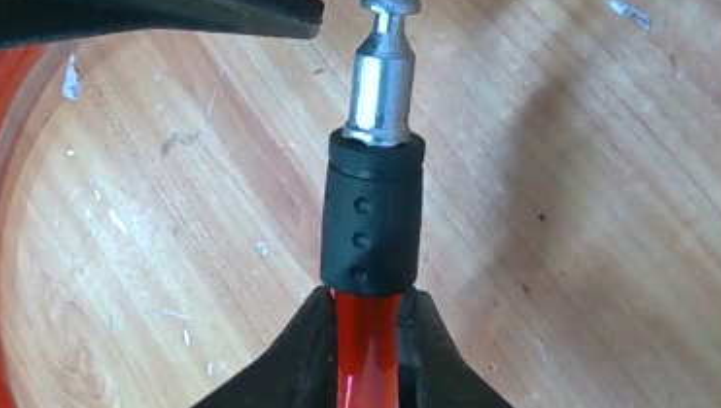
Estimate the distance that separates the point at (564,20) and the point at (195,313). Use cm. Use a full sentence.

The point at (564,20) and the point at (195,313) sit about 12.6 centimeters from each other.

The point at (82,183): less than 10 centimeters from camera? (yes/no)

No

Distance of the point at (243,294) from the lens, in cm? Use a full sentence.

Looking through the camera, the point at (243,294) is about 21.1 centimeters away.

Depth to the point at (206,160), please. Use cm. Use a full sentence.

The point at (206,160) is at a depth of 21.2 centimeters.

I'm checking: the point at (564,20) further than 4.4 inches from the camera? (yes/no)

Yes

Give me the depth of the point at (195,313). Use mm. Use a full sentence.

The distance between the lens and the point at (195,313) is 224 millimeters.

